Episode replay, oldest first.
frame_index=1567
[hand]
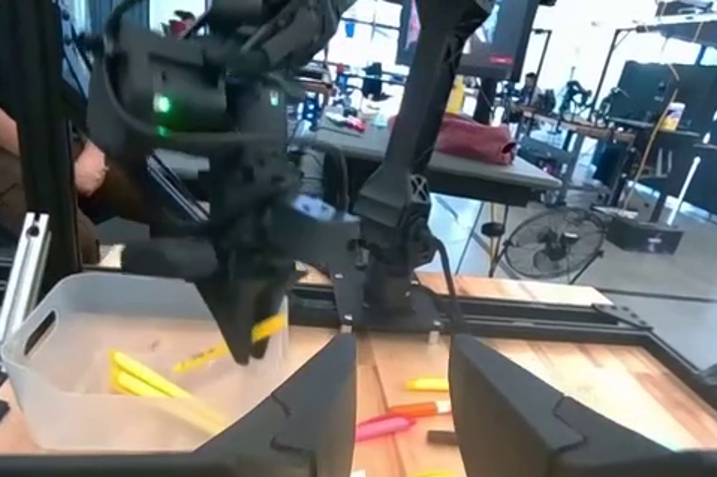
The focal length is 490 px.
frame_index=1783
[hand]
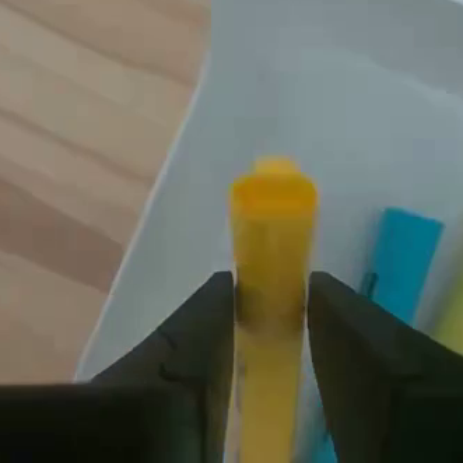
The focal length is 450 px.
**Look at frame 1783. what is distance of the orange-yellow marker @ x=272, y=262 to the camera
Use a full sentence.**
Seen from the camera, the orange-yellow marker @ x=272, y=262 lies at a depth of 4 inches.

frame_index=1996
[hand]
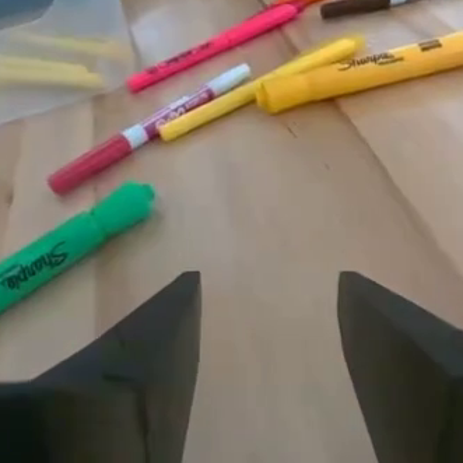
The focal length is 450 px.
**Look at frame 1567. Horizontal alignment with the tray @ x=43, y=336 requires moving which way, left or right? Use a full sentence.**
To center on the tray @ x=43, y=336, the arm must translate left.

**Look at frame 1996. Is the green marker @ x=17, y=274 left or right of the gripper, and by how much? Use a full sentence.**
Taken left-right from the claw, the green marker @ x=17, y=274 is located 4 inches to the left.

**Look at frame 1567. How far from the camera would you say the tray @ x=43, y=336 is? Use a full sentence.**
The tray @ x=43, y=336 is at a depth of 15 inches.

